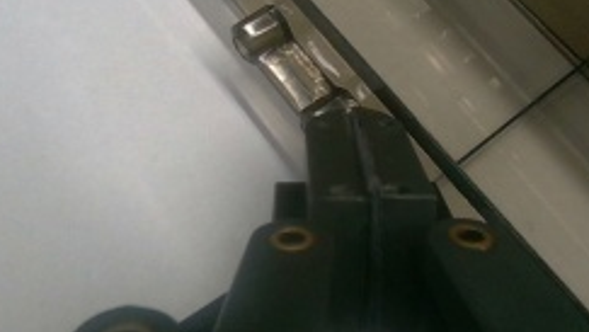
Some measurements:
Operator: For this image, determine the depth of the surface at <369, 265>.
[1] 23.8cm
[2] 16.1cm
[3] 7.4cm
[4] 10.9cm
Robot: [3] 7.4cm
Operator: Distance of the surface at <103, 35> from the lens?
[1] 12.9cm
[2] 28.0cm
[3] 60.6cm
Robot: [1] 12.9cm
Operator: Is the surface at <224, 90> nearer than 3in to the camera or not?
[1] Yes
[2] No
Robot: [2] No
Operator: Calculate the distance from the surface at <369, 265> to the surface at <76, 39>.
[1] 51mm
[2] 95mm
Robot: [2] 95mm
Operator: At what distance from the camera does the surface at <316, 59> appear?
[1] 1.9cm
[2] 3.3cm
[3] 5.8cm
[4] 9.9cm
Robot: [4] 9.9cm
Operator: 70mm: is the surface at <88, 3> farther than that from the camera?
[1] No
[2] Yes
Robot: [2] Yes
